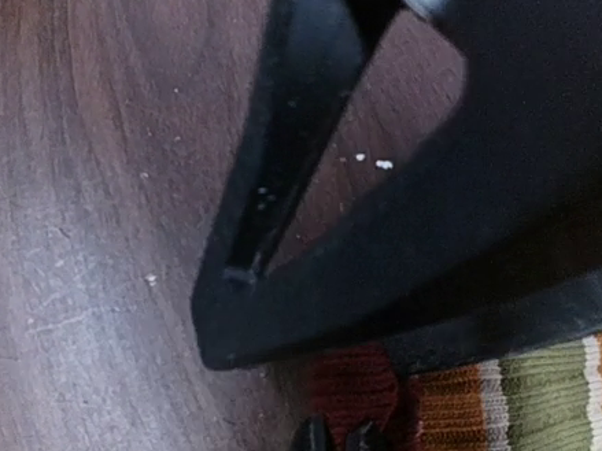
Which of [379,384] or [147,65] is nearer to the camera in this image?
[379,384]

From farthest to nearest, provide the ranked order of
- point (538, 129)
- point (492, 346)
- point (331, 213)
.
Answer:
point (331, 213) > point (492, 346) > point (538, 129)

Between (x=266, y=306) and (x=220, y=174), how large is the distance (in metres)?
0.066

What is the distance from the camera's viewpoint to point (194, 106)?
0.418 ft

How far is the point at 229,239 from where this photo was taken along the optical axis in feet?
0.239

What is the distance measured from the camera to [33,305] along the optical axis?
0.334 feet

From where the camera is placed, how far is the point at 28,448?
8.9cm

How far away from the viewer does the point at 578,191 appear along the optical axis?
0.077 feet

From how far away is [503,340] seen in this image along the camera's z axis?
2.94 inches

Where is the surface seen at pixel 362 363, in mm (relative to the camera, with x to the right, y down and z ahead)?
(14, 32, 104)

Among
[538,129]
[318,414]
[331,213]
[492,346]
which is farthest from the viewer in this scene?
[331,213]

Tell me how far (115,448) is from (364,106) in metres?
0.115

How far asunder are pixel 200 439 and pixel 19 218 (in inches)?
2.85

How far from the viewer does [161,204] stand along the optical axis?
11.6 cm

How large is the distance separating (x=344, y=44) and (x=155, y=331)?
0.078m

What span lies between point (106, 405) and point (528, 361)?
10.6cm

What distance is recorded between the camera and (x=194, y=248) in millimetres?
113

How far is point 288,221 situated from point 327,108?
19mm

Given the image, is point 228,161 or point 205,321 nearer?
point 205,321

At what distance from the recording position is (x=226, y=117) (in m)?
0.128

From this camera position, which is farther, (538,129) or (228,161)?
(228,161)

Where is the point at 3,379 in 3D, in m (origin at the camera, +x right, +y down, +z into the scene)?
(-0.073, 0.038, 0.094)

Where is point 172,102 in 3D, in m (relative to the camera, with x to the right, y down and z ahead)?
(-0.037, -0.035, 0.127)
